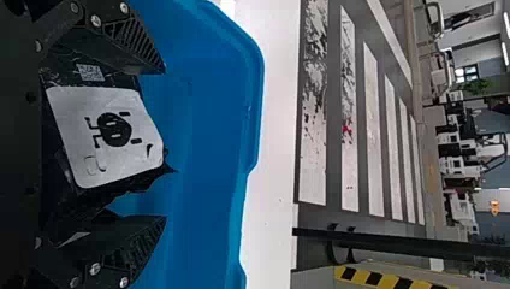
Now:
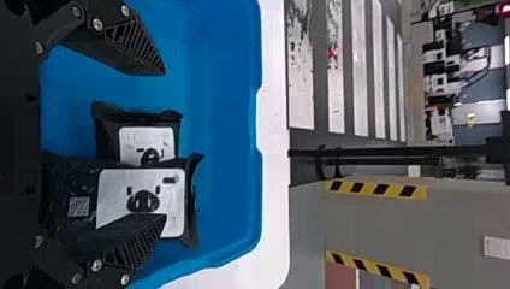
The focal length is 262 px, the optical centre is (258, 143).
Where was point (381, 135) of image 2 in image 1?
[398, 216]
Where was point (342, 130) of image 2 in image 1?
[355, 208]
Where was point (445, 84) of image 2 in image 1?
[462, 167]
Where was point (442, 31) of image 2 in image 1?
[453, 116]
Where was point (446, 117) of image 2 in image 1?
[467, 202]
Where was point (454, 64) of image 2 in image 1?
[469, 148]
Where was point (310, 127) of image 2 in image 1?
[322, 202]
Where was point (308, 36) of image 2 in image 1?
[323, 110]
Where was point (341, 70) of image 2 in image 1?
[355, 145]
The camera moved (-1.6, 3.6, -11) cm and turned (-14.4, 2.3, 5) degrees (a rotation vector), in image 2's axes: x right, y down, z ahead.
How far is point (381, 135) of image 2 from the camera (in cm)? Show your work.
In image 1: (398, 216)
Lens distortion: small
With the camera's turn undone = (398, 216) rotated by (14.4, -2.3, -5) degrees = (383, 136)
Shift in x = 383 − 381 = 2 px, too small to triangulate
Estimated depth ≈ 413.1 cm
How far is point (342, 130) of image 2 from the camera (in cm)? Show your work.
In image 1: (355, 208)
Lens distortion: small
With the camera's turn undone = (355, 208) rotated by (14.4, -2.3, -5) degrees = (343, 133)
Shift in y = 133 − 130 = 3 px, too small to triangulate
Estimated depth ≈ 282.4 cm
